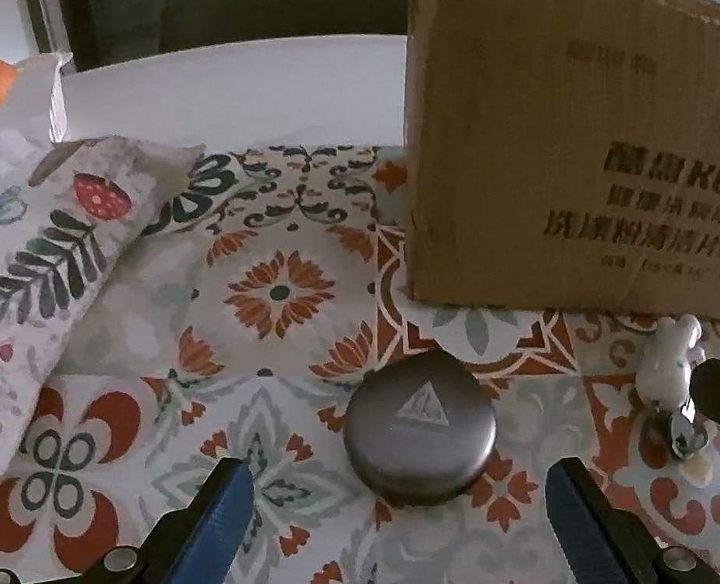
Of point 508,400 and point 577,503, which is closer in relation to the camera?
point 577,503

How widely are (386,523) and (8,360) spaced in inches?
6.71

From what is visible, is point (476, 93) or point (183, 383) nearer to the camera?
point (476, 93)

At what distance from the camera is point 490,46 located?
0.420ft

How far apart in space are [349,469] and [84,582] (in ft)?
0.387

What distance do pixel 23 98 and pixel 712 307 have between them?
0.375 meters

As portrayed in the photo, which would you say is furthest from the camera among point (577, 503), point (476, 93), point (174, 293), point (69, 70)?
point (69, 70)

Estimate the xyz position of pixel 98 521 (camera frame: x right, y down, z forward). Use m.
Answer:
(-0.107, 0.087, 0.153)

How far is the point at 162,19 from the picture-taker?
22.13 inches

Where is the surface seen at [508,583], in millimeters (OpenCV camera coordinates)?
(50, 100, 136)

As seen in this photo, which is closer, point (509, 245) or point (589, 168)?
point (589, 168)

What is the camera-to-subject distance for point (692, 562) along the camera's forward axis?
58mm

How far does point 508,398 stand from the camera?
0.615 ft

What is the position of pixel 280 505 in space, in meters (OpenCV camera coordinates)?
(-0.030, 0.077, 0.160)

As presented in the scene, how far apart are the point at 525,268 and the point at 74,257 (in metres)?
0.211

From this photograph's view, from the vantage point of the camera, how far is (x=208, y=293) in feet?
0.767

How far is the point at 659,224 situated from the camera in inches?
6.62

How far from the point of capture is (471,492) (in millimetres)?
161

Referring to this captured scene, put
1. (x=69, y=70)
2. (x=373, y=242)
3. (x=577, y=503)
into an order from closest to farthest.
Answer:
(x=577, y=503) → (x=373, y=242) → (x=69, y=70)

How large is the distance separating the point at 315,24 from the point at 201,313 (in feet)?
1.611

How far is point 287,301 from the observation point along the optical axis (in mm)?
228

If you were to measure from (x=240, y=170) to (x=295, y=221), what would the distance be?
7.5 cm

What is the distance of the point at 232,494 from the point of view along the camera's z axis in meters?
0.098
